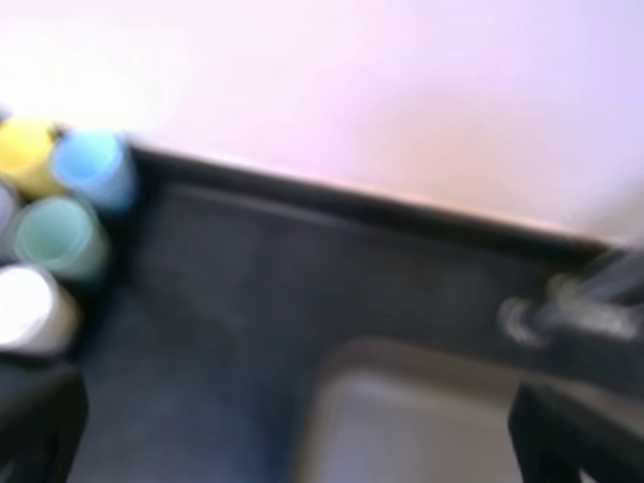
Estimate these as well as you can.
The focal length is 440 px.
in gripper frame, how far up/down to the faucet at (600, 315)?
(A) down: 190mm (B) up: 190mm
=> (A) down: 190mm
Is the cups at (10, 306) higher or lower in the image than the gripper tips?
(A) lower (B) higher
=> (B) higher
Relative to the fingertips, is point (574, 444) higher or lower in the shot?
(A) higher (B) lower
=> (B) lower
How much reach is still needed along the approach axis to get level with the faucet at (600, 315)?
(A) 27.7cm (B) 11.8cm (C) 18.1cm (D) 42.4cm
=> (A) 27.7cm
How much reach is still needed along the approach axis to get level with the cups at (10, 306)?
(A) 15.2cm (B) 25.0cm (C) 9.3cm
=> (B) 25.0cm
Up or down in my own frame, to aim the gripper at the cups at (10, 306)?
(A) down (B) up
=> (A) down
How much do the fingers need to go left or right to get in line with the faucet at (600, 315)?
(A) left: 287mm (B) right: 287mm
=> (B) right: 287mm
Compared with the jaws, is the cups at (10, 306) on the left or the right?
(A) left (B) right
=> (A) left
